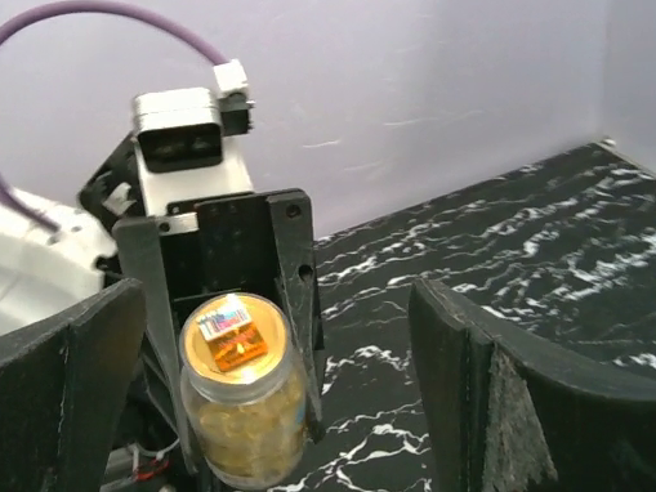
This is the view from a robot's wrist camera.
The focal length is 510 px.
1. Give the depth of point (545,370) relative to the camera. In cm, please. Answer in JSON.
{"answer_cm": 8}
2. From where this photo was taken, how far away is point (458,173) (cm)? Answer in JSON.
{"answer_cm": 86}
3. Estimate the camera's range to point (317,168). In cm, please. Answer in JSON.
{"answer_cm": 79}
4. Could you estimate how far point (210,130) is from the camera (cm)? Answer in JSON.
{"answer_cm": 25}
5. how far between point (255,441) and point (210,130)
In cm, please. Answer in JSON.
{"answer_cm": 14}
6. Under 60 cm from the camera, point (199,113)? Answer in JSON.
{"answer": true}
